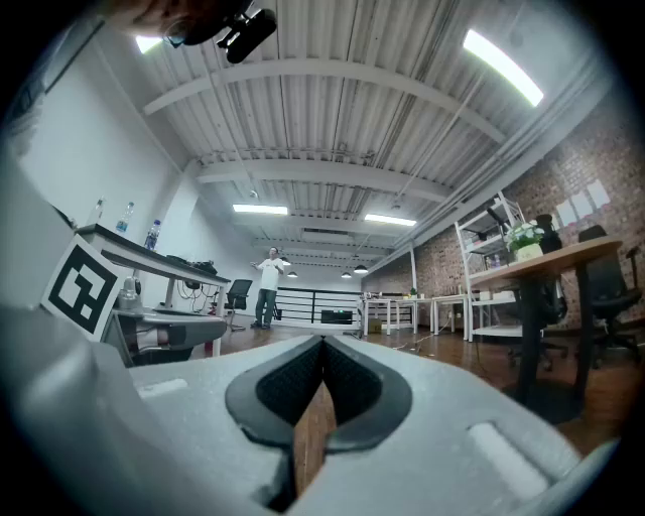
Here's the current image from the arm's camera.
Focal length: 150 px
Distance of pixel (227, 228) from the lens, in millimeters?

3975 mm

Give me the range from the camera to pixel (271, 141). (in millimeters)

2026 mm

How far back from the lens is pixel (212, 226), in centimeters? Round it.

332 cm

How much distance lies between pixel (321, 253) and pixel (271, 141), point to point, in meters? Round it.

4.32 m

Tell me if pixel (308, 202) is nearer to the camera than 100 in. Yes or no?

no

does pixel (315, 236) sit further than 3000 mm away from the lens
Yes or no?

yes

